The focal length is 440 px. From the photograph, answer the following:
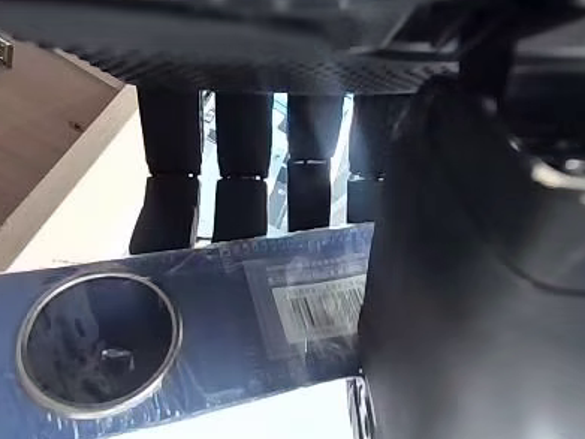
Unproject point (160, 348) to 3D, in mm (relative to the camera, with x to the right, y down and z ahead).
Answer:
(-23, 22, 78)

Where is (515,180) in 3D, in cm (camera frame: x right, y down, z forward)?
(2.1, -0.4, 4.2)

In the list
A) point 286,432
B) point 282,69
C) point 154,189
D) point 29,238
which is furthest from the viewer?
point 29,238

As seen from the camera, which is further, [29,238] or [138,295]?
[29,238]

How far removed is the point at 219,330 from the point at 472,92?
57mm

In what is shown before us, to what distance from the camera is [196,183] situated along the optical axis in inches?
4.75

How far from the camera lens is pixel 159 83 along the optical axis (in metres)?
0.080

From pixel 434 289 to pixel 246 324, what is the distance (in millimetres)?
39

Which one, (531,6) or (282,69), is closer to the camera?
(531,6)

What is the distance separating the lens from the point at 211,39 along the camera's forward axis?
60mm

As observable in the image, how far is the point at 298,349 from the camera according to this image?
81 mm

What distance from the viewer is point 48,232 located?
0.266 metres

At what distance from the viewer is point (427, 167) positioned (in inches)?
2.02

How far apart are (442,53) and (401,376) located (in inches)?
1.77

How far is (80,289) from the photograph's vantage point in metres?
0.080

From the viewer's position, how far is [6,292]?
83 mm

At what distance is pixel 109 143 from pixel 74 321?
9.91 inches
